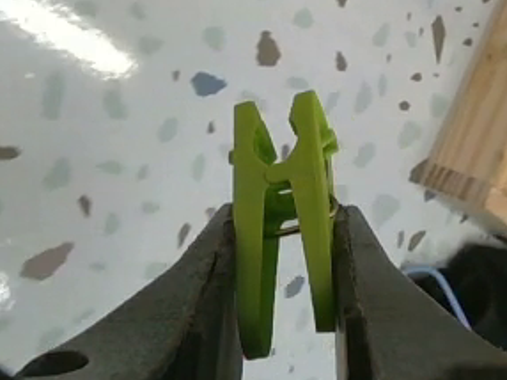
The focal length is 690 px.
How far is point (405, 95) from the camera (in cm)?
43.9
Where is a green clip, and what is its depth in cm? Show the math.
Location: (277, 194)
Edge pixels: (234, 224), (332, 224)
Span in pixels = 332 - 234 = 98 px
True span ≈ 1.8 cm
Depth = focal length · true span / span in pixels = 690 · 1.8 / 98 = 12.7 cm
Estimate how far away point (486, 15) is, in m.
0.49
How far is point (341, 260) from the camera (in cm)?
11.7
